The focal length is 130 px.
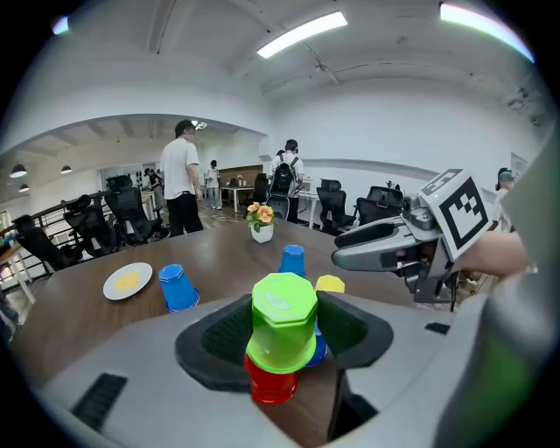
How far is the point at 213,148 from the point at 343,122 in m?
4.63

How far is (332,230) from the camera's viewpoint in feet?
7.56

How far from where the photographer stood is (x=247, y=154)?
3579 mm

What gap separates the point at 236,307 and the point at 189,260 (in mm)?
371

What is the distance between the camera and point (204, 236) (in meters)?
0.51

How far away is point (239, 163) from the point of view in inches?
151.76

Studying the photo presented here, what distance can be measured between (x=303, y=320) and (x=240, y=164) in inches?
176.75

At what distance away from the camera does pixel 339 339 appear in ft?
0.25

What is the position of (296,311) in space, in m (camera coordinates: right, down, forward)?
(0.010, 0.065, 0.090)

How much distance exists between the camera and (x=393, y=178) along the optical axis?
5.729ft

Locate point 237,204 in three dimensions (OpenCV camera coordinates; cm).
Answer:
(-137.9, -68.6, 389.7)

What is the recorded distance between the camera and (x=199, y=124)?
3.02 m

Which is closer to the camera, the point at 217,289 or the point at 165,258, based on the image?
the point at 217,289

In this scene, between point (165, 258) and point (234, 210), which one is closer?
point (165, 258)

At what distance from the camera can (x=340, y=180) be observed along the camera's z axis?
232.6 centimetres

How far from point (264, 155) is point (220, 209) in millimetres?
2197

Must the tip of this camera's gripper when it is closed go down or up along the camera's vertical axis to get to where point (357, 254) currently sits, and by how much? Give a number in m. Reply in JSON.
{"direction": "up", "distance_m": 0.022}

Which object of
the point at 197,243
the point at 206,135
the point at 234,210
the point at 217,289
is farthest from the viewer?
the point at 206,135

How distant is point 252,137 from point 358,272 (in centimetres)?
410.3

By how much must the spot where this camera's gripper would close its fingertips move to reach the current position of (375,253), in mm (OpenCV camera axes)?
(91, -25, 13)

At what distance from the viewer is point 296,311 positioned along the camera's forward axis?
91 millimetres

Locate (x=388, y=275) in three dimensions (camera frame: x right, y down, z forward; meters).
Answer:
(0.326, 0.149, 0.329)

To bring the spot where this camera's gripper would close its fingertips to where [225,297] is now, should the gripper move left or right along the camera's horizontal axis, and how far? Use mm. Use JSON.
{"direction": "left", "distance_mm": 130}

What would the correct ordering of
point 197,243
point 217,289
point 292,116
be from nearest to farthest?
1. point 217,289
2. point 197,243
3. point 292,116

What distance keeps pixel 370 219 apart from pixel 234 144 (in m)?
4.42

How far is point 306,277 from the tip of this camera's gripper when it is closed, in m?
0.24

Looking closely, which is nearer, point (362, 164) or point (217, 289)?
point (217, 289)
